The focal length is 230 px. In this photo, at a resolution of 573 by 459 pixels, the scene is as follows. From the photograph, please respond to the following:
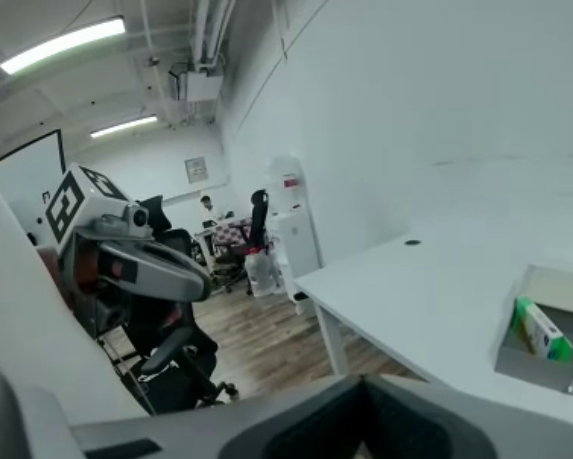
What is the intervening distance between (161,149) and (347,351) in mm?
5267

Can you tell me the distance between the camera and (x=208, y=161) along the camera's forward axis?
5.127 meters

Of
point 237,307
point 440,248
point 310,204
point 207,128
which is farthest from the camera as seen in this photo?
point 207,128

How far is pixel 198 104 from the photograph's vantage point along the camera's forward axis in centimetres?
435.5

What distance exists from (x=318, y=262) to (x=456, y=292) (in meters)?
1.549

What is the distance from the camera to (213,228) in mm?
3235

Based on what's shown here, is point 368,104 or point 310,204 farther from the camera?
point 310,204

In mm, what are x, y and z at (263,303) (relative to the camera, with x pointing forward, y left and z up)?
(2319, 252, -734)

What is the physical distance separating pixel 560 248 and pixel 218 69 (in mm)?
3982

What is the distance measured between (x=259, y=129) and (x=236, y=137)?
48.09 inches

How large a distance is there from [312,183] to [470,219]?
1.227m

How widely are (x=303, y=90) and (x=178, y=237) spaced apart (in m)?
1.271

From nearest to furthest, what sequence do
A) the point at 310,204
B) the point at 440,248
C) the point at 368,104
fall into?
the point at 440,248 → the point at 368,104 → the point at 310,204

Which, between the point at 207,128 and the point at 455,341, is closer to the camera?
the point at 455,341

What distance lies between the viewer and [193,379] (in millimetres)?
765

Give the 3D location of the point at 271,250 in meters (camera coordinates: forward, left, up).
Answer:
(2.544, 0.167, -0.218)

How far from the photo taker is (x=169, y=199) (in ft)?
16.220

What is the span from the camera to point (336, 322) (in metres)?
0.726

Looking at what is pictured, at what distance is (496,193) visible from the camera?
53.8cm

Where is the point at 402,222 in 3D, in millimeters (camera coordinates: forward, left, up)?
(981, -530, 44)

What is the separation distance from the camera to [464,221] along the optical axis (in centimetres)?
67.0

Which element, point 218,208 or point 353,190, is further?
point 218,208

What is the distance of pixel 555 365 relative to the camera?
0.388ft
